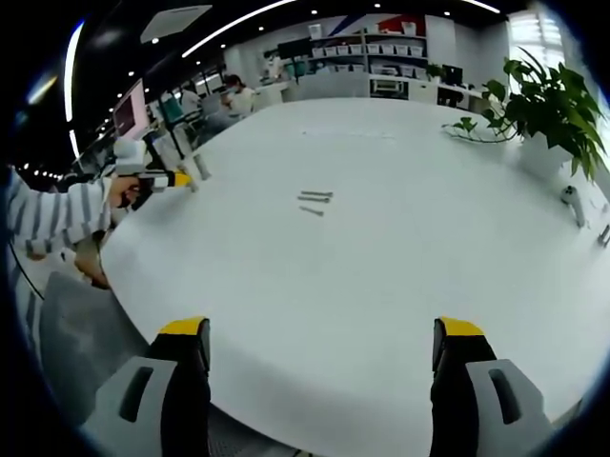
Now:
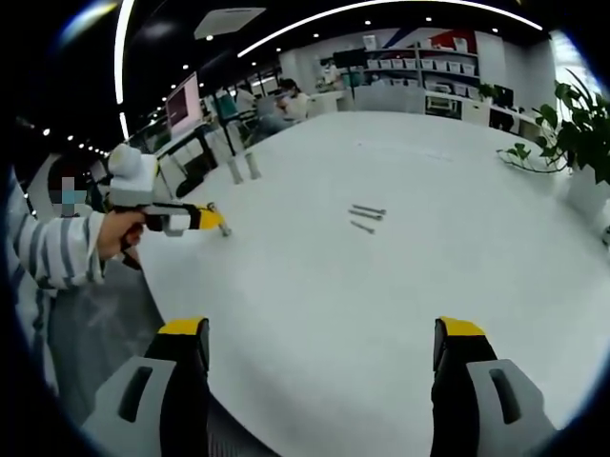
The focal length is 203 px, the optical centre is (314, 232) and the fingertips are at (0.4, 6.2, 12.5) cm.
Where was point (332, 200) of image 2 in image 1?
[279, 190]
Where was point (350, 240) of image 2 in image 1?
[299, 225]
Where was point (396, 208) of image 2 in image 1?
[345, 190]
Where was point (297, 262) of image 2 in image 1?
[253, 253]
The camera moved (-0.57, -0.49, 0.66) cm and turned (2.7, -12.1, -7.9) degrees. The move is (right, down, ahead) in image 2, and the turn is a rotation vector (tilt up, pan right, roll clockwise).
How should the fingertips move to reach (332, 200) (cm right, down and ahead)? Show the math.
Same point in image 1: (279, 190)
Lens distortion: small
Without the rotation = (279, 190) rotated by (-2.7, 12.1, 7.9) degrees = (328, 199)
Disparity in x = 328 − 332 = -4 px, too small to triangulate
Estimated depth ≈ 33.2 cm
Right of the camera ≈ 2.9 cm
Down from the camera ≈ -5.4 cm
Offset = (right, down, depth) − fingertips = (2.9, -5.4, 33.2) − (0.4, 6.2, 12.5) = (2.5, -11.6, 20.7) cm
If I closed now, would that point be between the fingertips? no
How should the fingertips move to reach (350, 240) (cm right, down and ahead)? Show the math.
Same point in image 1: (299, 225)
Lens distortion: small
Without the rotation = (299, 225) rotated by (-2.7, 12.1, 7.9) degrees = (342, 236)
Disparity in x = 342 − 350 = -8 px, too small to triangulate
Estimated depth ≈ 25.6 cm
Right of the camera = (x − centre x) × depth ÷ focal length = (350 − 314) × 25.6 ÷ 203 = 4.5 cm
Down from the camera = (y − centre y) × depth ÷ focal length = (240 − 232) × 25.6 ÷ 203 = 1.0 cm
Offset = (right, down, depth) − fingertips = (4.5, 1.0, 25.6) − (0.4, 6.2, 12.5) = (4.1, -5.2, 13.1) cm
If I closed now, would that point be between the fingertips? no
